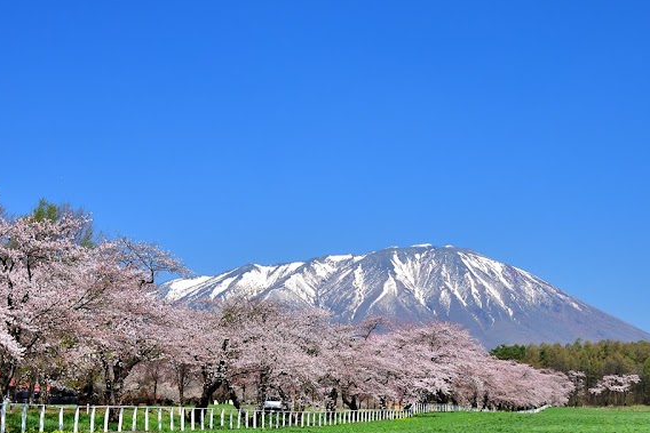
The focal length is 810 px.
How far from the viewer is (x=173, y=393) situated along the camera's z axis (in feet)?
254

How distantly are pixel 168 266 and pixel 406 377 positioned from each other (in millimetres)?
32416

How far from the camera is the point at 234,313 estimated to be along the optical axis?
50.2 m

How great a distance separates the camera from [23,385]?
59613 mm

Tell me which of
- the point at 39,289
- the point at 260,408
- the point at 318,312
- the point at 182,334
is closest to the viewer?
the point at 39,289

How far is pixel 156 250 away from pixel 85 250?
24.6 ft

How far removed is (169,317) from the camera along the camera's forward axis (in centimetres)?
3686

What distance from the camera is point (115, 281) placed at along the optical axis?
33.7 m

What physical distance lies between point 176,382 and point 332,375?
414 inches

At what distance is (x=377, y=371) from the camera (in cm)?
6290

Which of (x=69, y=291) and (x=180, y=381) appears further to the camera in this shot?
(x=180, y=381)

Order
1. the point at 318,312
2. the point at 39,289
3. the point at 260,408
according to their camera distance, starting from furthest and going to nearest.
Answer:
the point at 318,312, the point at 260,408, the point at 39,289

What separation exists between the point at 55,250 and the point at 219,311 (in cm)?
2092

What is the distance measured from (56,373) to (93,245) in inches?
654

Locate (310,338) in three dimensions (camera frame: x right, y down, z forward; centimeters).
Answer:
(-96, 833, 5516)

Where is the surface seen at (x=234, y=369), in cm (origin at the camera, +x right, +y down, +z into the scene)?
(-474, 803, 4266)

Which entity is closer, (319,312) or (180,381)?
(180,381)

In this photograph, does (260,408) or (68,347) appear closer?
(68,347)

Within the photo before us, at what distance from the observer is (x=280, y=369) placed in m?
43.6

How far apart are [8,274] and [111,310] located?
5570 mm

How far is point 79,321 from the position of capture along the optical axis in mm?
28812

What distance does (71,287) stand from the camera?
1160 inches

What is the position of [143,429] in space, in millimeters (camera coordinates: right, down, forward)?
(-6843, 8059, 30996)
